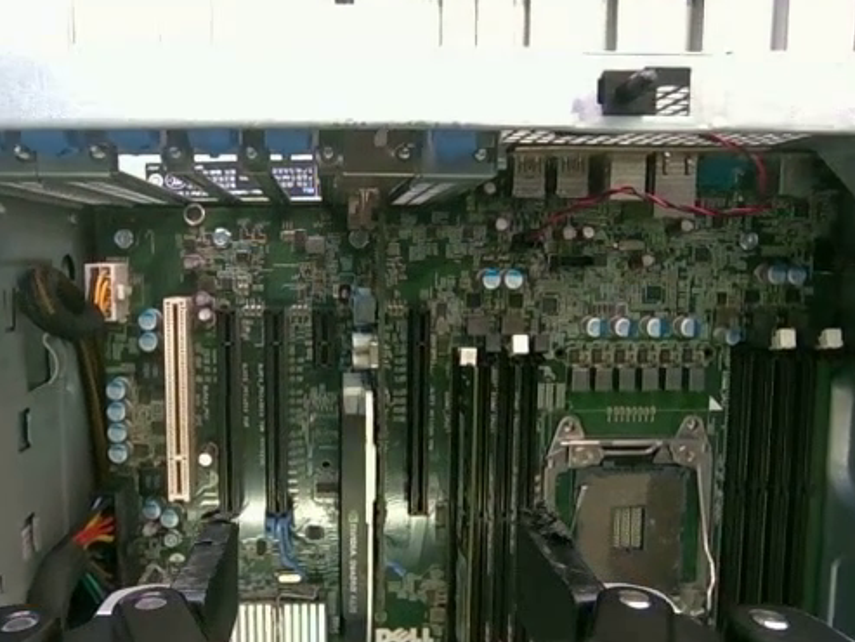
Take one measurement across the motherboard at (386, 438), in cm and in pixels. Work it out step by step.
Real span ≈ 30.1 cm
Edges: (108, 438), (795, 438)
Span in the image = 795 - 108 = 687 px
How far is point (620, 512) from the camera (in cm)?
30.4
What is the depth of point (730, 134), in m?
0.147
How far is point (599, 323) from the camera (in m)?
0.290
